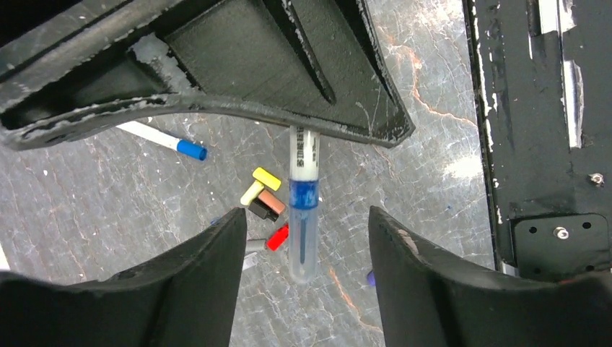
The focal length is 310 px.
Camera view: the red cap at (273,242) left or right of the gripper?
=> left
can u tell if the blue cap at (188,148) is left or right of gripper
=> left
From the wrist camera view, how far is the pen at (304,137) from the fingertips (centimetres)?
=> 4.8
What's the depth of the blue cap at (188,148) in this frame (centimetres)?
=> 35.2
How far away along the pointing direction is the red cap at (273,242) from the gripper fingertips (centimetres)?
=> 8.3
